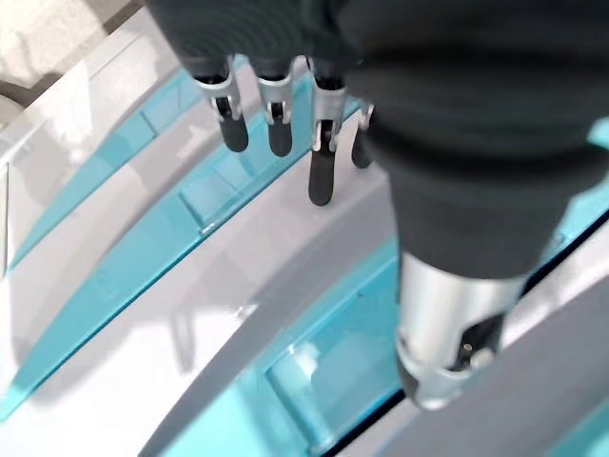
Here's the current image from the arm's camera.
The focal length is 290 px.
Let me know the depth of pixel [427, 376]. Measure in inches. The camera is 2.8in from pixel [427, 376].
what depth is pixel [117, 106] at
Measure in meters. Somewhere near 0.336m.
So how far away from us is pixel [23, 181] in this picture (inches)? Depth: 13.5in.
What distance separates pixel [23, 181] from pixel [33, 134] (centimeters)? I get 8.9cm.
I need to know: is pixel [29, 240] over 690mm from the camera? No
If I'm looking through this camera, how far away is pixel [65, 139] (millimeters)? About 349mm.
